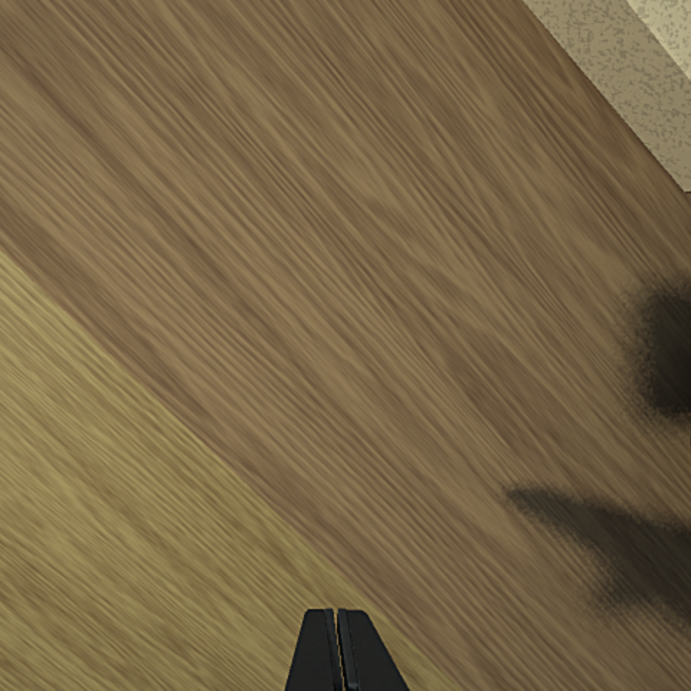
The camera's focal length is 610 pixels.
Is pixel (612,685) to your left, gripper-wise?

no

L/R offset to pixel (513,107) from the tips? Roughly is fine.

right by 7 cm

Using the camera on my hand, how far up or down is pixel (513,107) from where I point? Roughly is fine.

up by 10 cm

By how much should the gripper move forward to bring its tips level with pixel (513,107)? Roughly is fine.

12 cm

